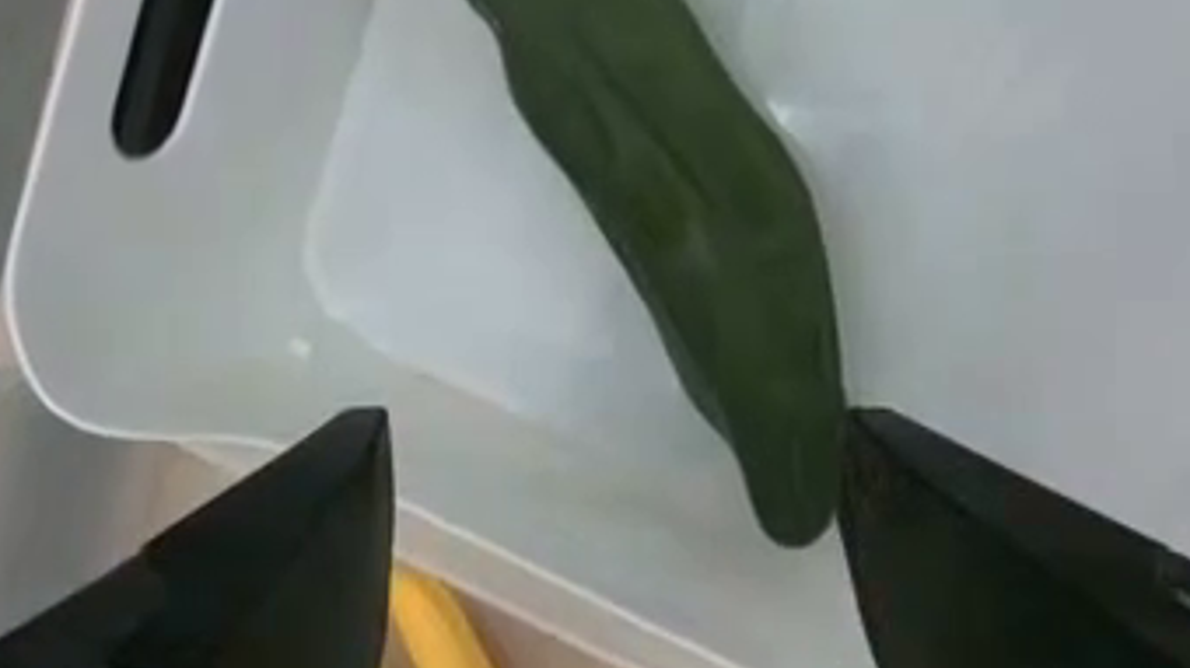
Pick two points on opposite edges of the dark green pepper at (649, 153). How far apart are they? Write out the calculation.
Physical span ≈ 3.3 cm
Edges: (579, 195), (745, 97)
Span in the image = √((745 − 579)² + (195 − 97)²) = 193 px
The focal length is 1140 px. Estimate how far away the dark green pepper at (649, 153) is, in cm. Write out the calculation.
Distance from the camera = focal length × physical span / span in the image = 1140 × 3.3 / 193 = 19.5 cm
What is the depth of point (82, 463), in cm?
26.4
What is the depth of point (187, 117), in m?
0.20
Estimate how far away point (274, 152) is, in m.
0.23
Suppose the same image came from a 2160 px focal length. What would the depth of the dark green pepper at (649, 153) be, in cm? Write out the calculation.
Distance from the camera = focal length × physical span / span in the image = 2160 × 3.3 / 193 = 36.9 cm
